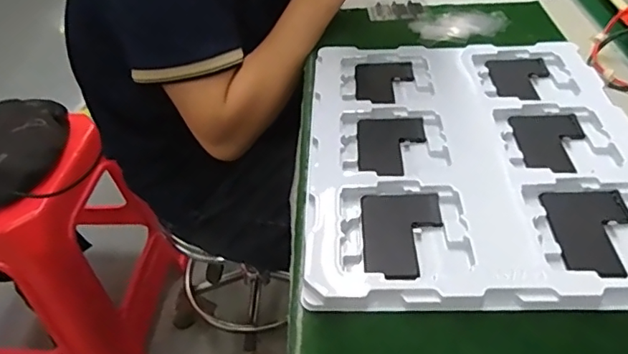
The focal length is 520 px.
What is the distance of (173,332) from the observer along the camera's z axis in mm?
1199

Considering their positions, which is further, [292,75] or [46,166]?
[46,166]

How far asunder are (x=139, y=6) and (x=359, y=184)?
0.334m

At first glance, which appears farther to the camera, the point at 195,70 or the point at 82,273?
the point at 82,273

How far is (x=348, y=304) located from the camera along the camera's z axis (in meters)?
0.345

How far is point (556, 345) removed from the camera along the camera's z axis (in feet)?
1.063

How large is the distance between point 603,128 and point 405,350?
0.283 meters

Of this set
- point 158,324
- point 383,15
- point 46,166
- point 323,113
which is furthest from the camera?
point 158,324

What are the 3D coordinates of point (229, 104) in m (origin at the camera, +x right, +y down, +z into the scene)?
(-0.095, -0.081, 0.578)

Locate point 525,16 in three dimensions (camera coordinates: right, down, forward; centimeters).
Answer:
(27.2, -20.6, 64.8)

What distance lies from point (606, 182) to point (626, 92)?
156 millimetres

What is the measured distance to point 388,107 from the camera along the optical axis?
49.6 centimetres

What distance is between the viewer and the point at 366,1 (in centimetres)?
69.2

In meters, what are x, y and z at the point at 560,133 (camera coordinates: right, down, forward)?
(0.223, -0.040, 0.461)

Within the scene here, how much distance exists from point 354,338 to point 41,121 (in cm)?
82.5

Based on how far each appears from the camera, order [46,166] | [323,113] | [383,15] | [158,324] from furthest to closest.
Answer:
1. [158,324]
2. [46,166]
3. [383,15]
4. [323,113]

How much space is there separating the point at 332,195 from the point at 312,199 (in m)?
0.016

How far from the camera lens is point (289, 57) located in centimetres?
58.5

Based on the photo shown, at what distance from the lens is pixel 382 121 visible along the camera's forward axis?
0.488 m

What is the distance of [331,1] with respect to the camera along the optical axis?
1.880ft

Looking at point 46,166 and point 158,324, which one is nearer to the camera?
point 46,166

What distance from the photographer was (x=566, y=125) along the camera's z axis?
1.534 ft

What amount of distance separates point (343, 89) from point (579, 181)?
0.771ft
